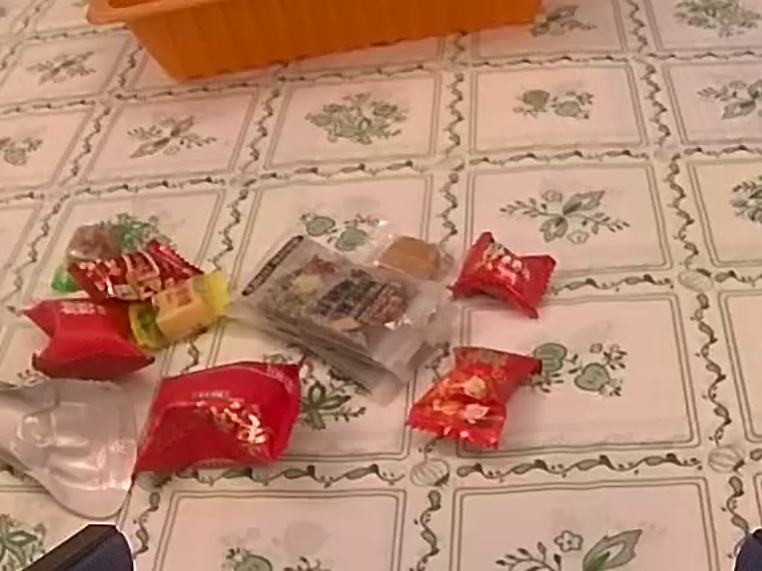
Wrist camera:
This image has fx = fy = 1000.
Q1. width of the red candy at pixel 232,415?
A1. 3.4 cm

